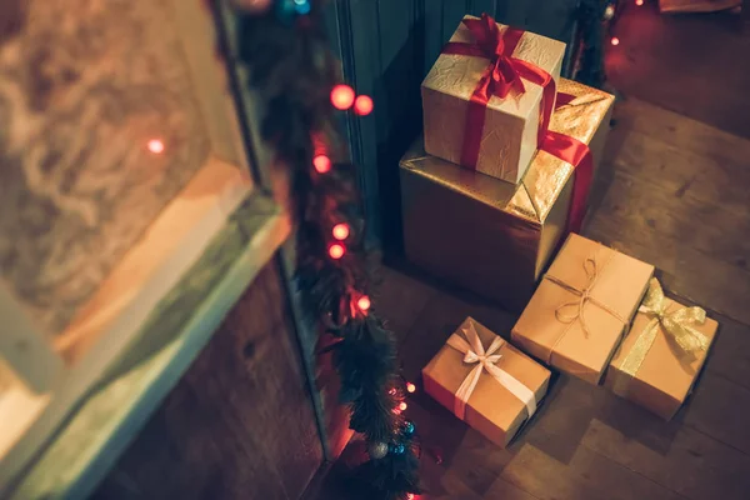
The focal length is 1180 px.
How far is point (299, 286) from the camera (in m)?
1.534
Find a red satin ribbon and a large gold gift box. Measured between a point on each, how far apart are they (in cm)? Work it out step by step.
Red satin ribbon: pixel (498, 80), depth: about 178.3 cm
Large gold gift box: pixel (495, 209), depth: about 189.2 cm
Gap in the image plane: about 19.2 cm
Depth gap = 189.2 - 178.3 = 10.9 cm
Total distance = sqrt(gap in the image plane^2 + depth gap^2) = sqrt(19.2^2 + 10.9^2) = 22.1 cm
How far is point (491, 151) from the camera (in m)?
1.861
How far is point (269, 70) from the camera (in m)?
1.282
